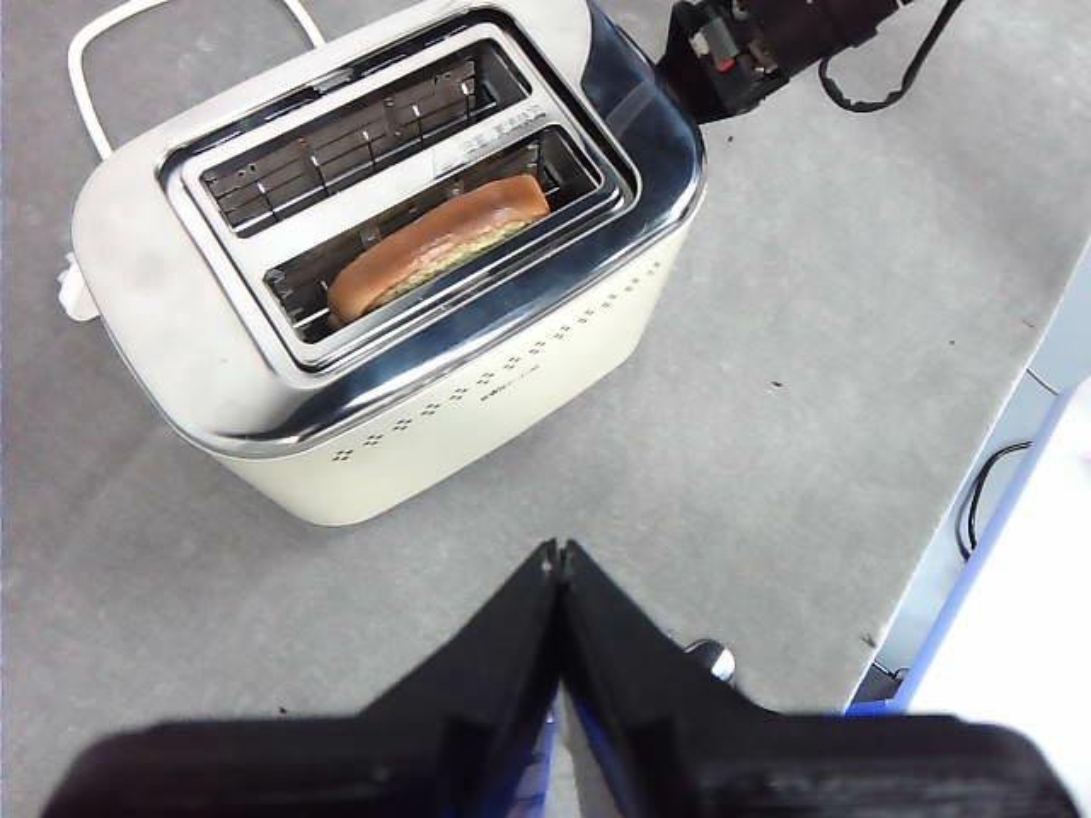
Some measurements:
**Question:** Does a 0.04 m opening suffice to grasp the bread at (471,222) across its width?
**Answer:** Yes

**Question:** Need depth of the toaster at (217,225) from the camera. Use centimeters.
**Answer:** 30.4 cm

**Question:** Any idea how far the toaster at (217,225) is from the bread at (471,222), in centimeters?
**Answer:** 9.9 cm

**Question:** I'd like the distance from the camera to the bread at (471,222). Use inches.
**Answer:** 11.9 in

